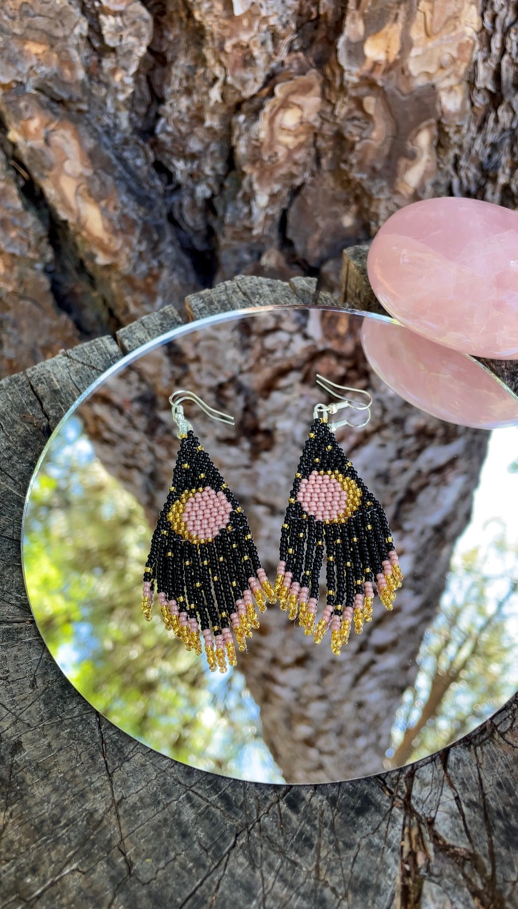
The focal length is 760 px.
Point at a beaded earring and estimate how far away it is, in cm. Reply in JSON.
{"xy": [204, 553], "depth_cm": 18.1}
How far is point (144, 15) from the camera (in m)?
0.234
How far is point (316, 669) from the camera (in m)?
0.168
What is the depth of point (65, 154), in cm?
24.9
